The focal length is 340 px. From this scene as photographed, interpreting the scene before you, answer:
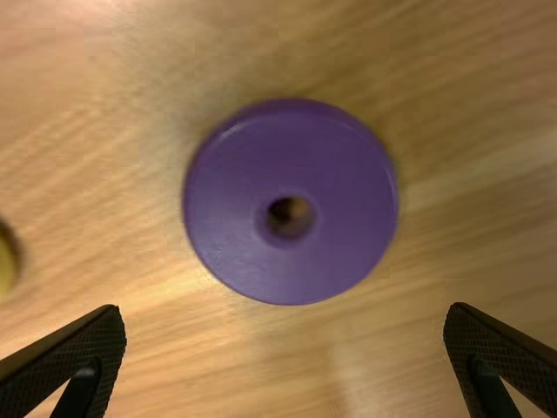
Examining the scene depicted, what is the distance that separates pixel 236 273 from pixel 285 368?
0.073 metres

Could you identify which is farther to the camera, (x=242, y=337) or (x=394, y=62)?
(x=242, y=337)

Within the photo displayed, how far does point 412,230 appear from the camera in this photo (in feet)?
0.455

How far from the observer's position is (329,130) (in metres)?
0.105

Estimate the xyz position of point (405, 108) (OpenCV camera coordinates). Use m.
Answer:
(0.044, -0.035, 0.121)

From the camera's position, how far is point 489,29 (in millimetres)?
111

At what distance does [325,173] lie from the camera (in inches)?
4.35

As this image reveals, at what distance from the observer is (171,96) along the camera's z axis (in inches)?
4.73

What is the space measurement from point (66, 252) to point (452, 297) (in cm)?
17.0

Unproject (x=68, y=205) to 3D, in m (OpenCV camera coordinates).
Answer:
(-0.086, -0.001, 0.137)

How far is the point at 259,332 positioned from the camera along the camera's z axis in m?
0.160

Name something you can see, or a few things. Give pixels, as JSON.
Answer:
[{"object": "purple ring", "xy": [291, 169]}]

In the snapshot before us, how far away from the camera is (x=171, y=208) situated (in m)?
0.137

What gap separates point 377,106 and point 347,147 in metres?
0.025

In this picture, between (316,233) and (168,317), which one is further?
(168,317)

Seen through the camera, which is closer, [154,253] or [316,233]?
[316,233]

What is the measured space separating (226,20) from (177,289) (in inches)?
4.32

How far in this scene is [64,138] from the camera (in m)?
0.126
